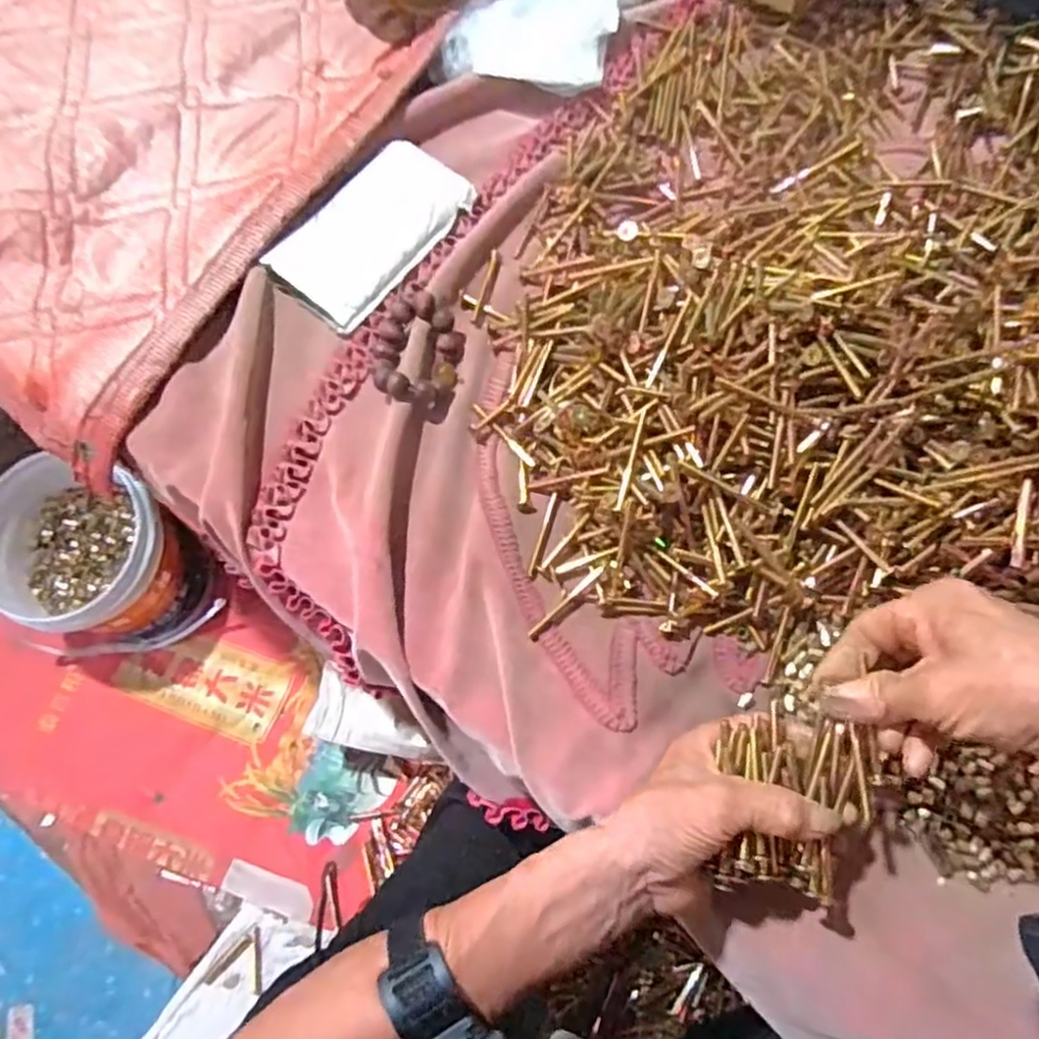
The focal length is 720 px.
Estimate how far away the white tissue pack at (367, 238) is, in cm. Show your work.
Edges: (301, 302), (440, 162)
True span ≈ 15.5 cm
Span in pixels = sqrt((440 - 301)^2 + (302 - 162)^2) = 197 px
Depth = focal length * true span / span in pixels = 720 * 15.5 / 197 = 56.6 cm
